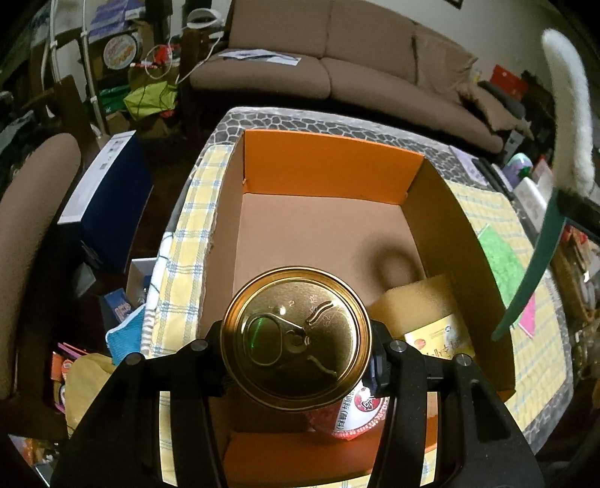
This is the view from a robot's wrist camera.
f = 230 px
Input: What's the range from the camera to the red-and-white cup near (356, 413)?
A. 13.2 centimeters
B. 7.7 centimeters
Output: A. 13.2 centimeters
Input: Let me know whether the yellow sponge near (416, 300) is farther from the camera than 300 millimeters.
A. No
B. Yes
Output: A. No
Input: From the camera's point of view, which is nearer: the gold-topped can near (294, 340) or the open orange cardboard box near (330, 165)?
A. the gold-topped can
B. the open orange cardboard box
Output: A. the gold-topped can
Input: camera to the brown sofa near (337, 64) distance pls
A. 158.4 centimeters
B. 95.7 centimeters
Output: B. 95.7 centimeters
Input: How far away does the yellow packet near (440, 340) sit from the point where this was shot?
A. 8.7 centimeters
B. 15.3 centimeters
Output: B. 15.3 centimeters
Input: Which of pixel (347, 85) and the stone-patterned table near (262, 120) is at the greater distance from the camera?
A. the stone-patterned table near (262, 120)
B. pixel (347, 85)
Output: B. pixel (347, 85)
